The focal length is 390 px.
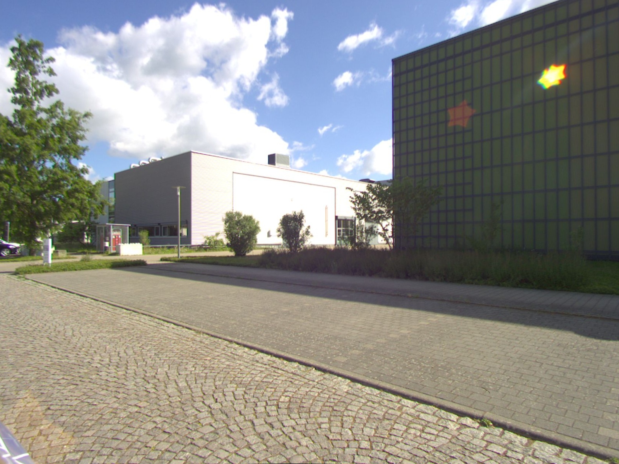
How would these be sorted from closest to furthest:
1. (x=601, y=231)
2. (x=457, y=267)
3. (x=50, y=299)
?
(x=50, y=299) < (x=457, y=267) < (x=601, y=231)

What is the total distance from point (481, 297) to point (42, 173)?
2700 cm

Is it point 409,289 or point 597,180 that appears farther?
point 597,180

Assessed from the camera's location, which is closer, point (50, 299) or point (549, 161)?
point (50, 299)

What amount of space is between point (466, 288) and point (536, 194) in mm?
9093

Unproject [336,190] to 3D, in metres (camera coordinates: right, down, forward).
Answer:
(3.32, -5.10, 49.14)

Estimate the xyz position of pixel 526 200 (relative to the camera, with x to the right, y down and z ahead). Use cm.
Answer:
(893, -126, 1624)

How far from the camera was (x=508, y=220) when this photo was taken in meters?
16.7

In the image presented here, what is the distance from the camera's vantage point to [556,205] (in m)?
15.6

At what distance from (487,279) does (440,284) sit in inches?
59.9

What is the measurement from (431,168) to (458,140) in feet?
5.51

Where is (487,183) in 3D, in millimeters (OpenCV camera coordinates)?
(7799, -2074, 17261)

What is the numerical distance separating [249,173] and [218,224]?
6382 mm

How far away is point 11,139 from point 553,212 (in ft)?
89.1

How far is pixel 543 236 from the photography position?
1584 centimetres

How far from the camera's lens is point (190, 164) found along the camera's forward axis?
33887 millimetres

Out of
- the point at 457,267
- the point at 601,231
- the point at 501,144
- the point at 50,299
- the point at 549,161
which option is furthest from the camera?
the point at 501,144

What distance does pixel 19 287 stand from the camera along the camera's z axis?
35.8 ft

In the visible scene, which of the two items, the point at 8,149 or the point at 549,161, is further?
the point at 8,149

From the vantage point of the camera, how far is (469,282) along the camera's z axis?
1054cm

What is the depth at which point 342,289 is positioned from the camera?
960cm

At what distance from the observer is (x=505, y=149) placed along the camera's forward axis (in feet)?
55.1

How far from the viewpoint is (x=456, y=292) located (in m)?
8.66
